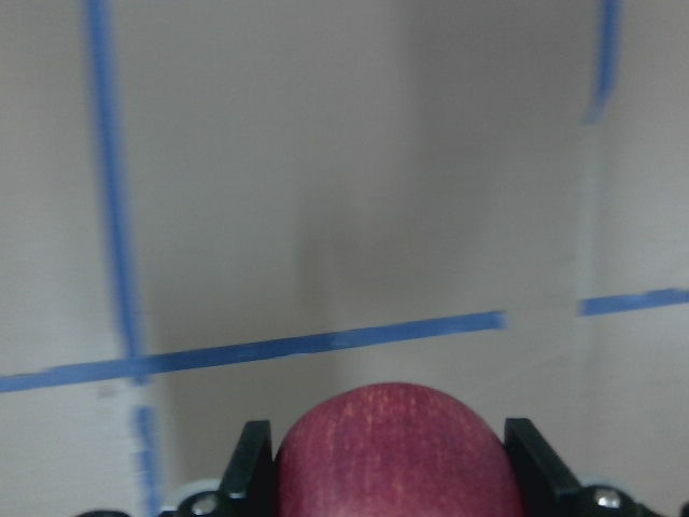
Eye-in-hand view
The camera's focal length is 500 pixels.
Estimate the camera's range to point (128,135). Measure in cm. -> 23.7 centimetres
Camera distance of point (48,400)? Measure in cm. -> 25.4 centimetres
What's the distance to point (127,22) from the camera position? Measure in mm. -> 229 millimetres
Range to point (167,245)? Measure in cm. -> 24.8 centimetres
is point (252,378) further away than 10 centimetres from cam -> yes
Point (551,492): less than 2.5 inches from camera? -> no
